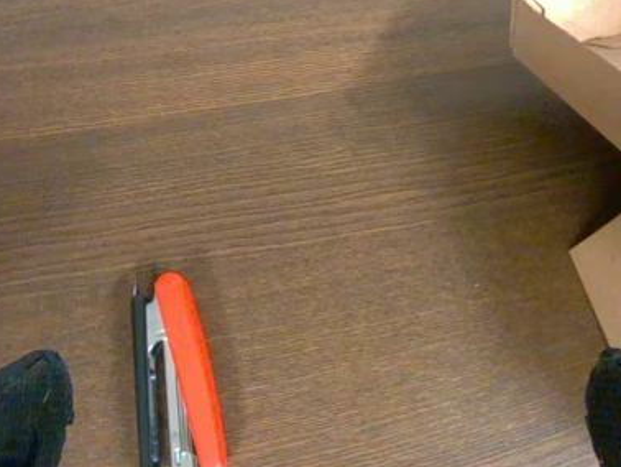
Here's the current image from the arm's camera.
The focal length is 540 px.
Prompt: In the end effector frame, what up/down move lines me up with the red stapler near (183, 380)? Report lengths in m. Roughly is fine. Use signs: + is up.
Response: -0.14

Prompt: Is the target, the red stapler near (183, 380), left or right of where the fingers are?
Response: left

Prompt: The red stapler near (183, 380) — how far ahead of the fingertips along the approach axis? Report lengths in m. Roughly is fine.
Response: 0.13

